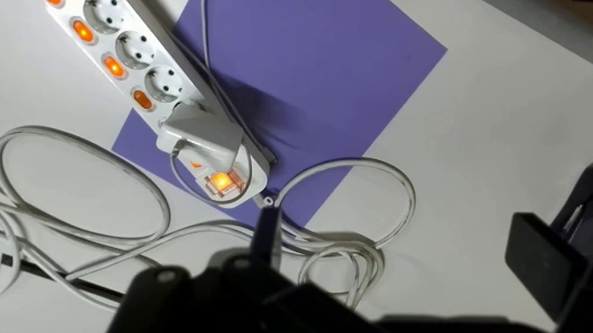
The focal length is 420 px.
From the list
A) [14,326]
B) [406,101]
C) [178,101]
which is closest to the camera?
[178,101]

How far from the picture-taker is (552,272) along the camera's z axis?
12.6 centimetres

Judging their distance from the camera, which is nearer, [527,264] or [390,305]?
[527,264]

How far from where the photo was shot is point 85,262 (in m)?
0.61

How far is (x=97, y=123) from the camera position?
1.704ft

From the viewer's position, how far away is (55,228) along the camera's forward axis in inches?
22.93

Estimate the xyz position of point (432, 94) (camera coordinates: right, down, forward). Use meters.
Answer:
(0.158, -0.084, 0.490)

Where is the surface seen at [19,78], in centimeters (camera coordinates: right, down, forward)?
(-31.3, -10.0, 50.0)

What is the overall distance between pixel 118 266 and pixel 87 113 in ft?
0.74

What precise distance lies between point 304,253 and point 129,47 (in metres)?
0.34

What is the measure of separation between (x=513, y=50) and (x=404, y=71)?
0.12 m

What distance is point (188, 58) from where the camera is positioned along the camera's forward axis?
479 millimetres

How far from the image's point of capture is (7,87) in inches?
19.87

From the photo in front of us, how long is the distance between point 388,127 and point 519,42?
0.560ft

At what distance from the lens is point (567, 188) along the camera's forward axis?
539mm

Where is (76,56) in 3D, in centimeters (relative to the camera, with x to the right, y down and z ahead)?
(-24.3, -12.2, 48.6)

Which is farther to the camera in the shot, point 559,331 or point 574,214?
point 574,214

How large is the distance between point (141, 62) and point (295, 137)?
18.7 centimetres

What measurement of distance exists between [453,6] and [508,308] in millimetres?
457

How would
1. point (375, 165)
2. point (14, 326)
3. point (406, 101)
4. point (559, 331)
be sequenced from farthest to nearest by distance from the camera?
point (14, 326)
point (375, 165)
point (406, 101)
point (559, 331)

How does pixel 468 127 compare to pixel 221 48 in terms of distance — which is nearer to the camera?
pixel 221 48

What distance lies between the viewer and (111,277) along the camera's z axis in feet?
2.03

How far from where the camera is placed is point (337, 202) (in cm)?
55.6
